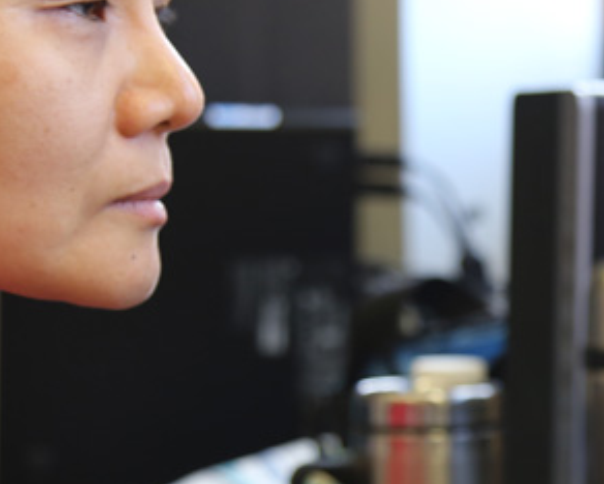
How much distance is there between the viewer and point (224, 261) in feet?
5.87

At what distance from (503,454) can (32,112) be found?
481mm

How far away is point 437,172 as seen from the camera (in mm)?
2328

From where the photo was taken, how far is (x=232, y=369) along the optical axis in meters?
1.78

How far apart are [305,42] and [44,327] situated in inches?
35.7

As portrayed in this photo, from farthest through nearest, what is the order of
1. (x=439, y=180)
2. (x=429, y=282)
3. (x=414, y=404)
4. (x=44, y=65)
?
(x=439, y=180) → (x=429, y=282) → (x=414, y=404) → (x=44, y=65)

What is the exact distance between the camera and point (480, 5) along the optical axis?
2.35m

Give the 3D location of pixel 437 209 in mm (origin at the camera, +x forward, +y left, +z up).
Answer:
(2322, -188, 44)

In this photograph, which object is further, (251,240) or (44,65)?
(251,240)

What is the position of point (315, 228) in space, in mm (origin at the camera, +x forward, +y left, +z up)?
(1823, -15, 15)

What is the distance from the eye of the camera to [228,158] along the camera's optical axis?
5.91 feet

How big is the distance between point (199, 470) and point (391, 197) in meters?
0.68

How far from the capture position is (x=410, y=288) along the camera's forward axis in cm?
165

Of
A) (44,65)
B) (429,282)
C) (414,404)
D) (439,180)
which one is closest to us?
(44,65)

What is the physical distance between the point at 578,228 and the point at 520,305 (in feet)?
0.22

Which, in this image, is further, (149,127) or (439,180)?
(439,180)

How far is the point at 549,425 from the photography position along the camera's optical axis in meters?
1.10

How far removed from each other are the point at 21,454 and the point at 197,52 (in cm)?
80

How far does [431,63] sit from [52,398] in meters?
0.84

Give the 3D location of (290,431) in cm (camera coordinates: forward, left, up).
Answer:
(179, 1, -20)

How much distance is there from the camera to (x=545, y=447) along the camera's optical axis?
111 centimetres

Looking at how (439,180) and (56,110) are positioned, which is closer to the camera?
(56,110)

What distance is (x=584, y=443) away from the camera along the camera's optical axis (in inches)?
42.3
